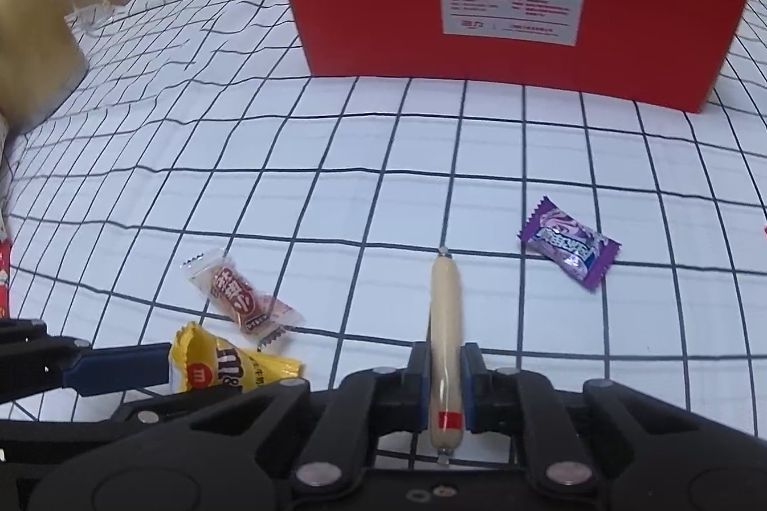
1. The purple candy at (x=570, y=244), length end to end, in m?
~0.044 m
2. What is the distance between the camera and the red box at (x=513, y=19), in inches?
~8.4 in
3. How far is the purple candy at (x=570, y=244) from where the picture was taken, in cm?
~18.3 cm
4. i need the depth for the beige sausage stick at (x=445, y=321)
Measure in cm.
~14.6 cm
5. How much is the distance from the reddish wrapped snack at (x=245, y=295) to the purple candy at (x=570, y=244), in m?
~0.146 m
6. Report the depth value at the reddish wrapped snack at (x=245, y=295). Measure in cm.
~17.2 cm
